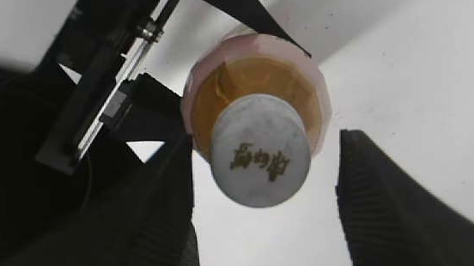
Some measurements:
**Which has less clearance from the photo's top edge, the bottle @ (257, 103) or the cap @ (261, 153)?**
the bottle

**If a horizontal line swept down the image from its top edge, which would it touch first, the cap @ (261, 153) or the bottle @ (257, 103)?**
the bottle

